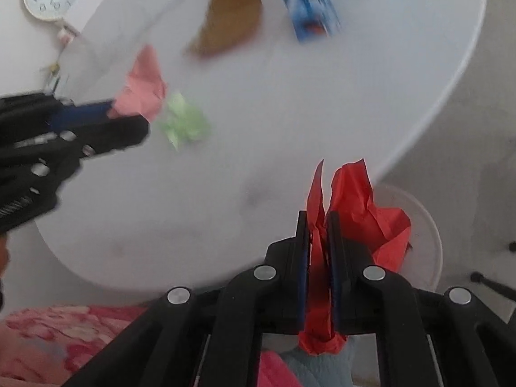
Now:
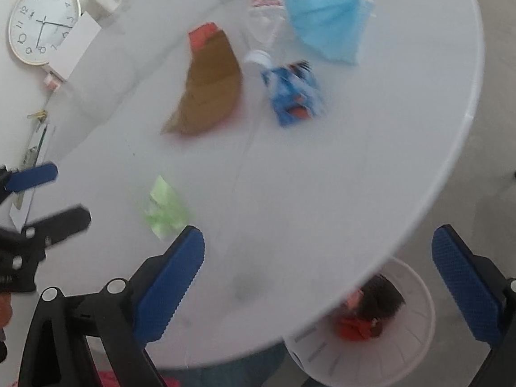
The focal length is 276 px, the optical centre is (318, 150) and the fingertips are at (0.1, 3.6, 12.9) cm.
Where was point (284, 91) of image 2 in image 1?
[303, 9]
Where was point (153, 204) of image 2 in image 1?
[171, 114]
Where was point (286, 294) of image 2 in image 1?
[297, 195]
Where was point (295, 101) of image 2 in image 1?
[312, 18]
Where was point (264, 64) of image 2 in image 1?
out of view
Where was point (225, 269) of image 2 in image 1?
[238, 172]
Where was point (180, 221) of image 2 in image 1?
[196, 129]
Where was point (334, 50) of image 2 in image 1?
out of view
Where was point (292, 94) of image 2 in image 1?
[310, 11]
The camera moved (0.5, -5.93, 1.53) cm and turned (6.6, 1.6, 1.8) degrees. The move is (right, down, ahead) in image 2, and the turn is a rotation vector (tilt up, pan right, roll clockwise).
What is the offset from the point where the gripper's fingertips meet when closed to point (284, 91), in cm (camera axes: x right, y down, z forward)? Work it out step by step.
Same point in image 1: (303, 9)
Lens distortion: too large to triangulate
Estimated depth ≈ 26.9 cm
Right of the camera ≈ -3.3 cm
Down from the camera ≈ -5.9 cm
Offset = (right, down, depth) − fingertips = (-3.3, -5.9, 26.9) − (0.1, 3.6, 12.9) = (-3.4, -9.5, 14.0) cm
Would the fingertips close on that exact spot? no
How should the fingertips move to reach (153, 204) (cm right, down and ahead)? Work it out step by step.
Same point in image 1: (171, 114)
Lens distortion: too large to triangulate
Estimated depth ≈ 24.8 cm
Right of the camera ≈ -17.3 cm
Down from the camera ≈ 5.6 cm
Offset = (right, down, depth) − fingertips = (-17.3, 5.6, 24.8) − (0.1, 3.6, 12.9) = (-17.4, 2.0, 11.9) cm
Would the fingertips close on that exact spot? no
